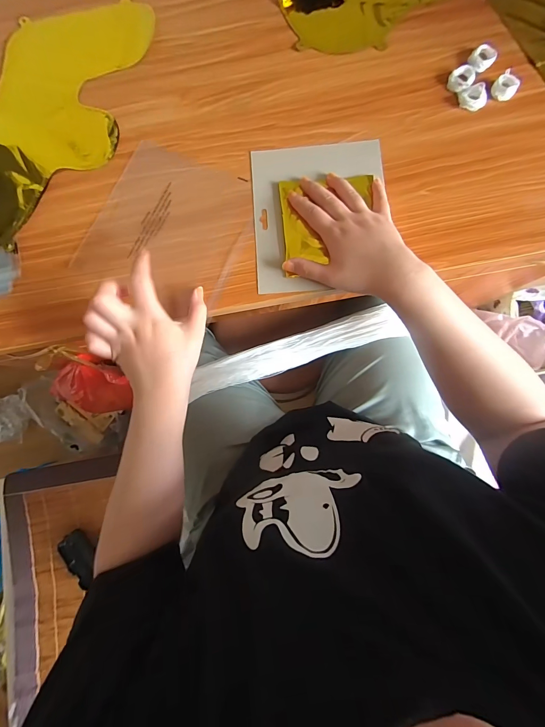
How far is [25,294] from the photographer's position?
385 millimetres

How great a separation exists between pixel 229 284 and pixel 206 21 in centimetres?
39.3

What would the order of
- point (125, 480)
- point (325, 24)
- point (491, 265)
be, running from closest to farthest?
point (125, 480), point (325, 24), point (491, 265)

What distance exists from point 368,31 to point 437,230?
0.295 metres

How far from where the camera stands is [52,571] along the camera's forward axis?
2.268 ft

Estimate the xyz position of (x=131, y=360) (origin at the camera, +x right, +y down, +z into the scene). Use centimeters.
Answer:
(-14.7, -0.6, 33.4)

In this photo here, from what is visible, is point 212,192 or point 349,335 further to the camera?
point 349,335

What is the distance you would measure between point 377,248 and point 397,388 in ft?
0.944

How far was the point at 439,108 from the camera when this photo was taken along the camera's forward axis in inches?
15.19

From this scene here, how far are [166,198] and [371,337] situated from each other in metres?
0.394

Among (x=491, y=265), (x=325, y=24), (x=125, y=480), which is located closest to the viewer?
(x=125, y=480)

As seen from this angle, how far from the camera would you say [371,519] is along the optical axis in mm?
282

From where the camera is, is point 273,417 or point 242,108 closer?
point 242,108

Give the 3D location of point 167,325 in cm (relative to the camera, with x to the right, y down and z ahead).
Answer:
(-11.1, -4.3, 33.5)

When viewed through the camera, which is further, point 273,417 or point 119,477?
point 273,417

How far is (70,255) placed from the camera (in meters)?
0.390

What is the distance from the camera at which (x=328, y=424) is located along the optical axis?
0.497 m

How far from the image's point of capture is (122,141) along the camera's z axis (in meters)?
0.395

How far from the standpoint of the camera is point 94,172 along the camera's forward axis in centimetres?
39.2

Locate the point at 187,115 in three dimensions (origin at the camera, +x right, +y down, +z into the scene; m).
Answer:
(-0.113, -0.335, 0.397)

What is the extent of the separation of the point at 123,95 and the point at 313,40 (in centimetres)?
26.9

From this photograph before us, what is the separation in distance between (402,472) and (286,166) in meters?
0.372

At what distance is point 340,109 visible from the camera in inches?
15.29
